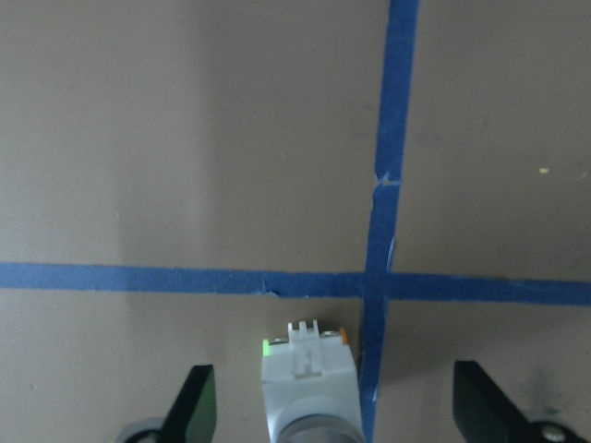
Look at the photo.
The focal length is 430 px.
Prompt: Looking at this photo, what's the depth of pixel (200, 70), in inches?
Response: 5.6

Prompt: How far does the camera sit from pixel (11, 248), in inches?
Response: 6.0

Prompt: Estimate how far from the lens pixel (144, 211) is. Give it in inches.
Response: 6.0

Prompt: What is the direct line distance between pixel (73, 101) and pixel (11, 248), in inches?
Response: 2.3

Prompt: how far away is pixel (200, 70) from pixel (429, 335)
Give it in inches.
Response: 5.1

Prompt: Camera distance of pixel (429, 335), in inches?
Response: 6.7

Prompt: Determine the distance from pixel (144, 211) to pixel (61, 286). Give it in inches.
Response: 1.7

